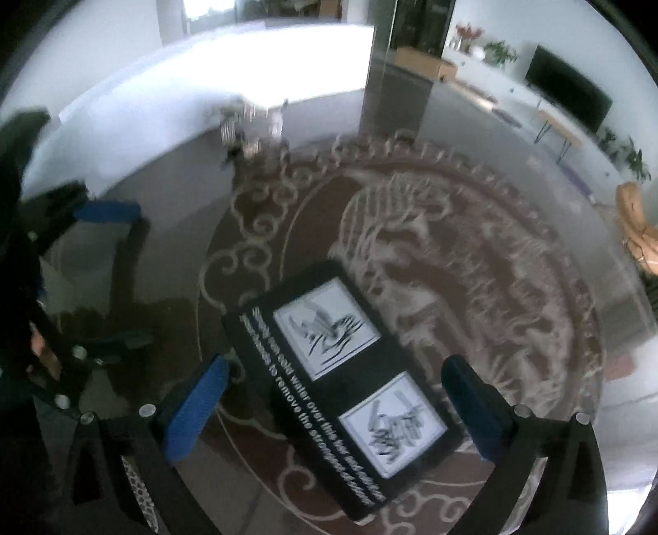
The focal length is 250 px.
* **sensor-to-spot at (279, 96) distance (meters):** 0.23
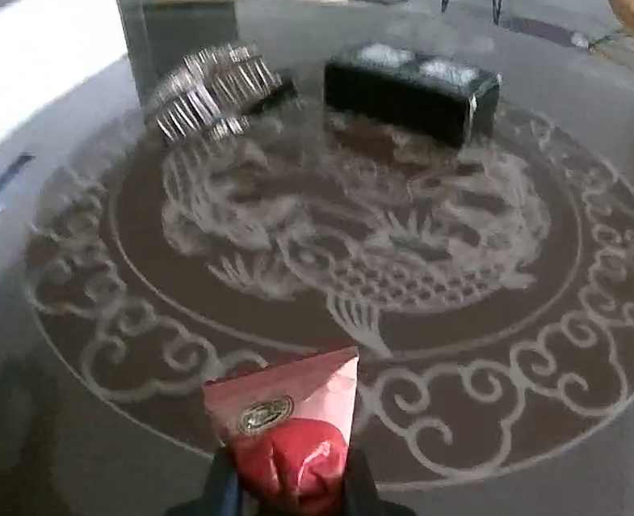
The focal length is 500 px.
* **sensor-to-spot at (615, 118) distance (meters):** 0.33
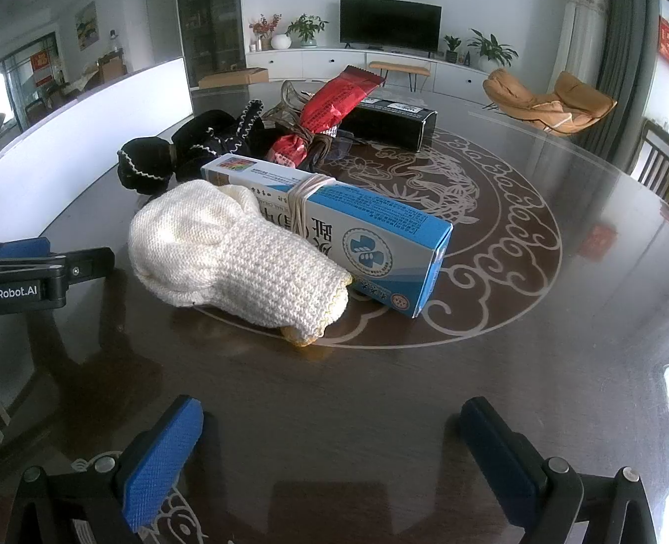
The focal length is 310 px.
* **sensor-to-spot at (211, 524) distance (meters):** 0.07
